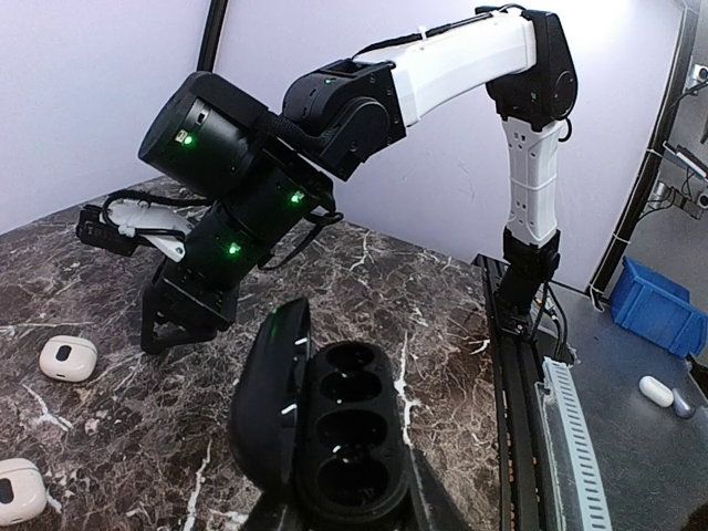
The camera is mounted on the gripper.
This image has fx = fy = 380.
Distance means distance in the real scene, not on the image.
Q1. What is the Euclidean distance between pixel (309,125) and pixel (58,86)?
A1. 53 centimetres

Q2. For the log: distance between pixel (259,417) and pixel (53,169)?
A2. 68 centimetres

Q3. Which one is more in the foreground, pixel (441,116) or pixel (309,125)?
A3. pixel (309,125)

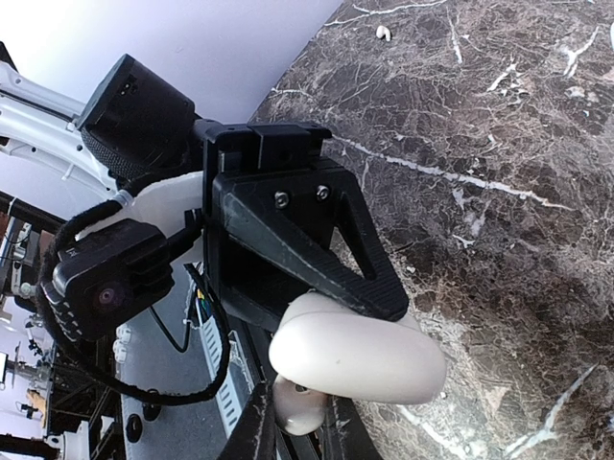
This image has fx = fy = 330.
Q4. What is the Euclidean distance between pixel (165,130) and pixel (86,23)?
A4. 50 centimetres

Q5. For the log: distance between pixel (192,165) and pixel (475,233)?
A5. 19 centimetres

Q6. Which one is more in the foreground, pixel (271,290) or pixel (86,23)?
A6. pixel (271,290)

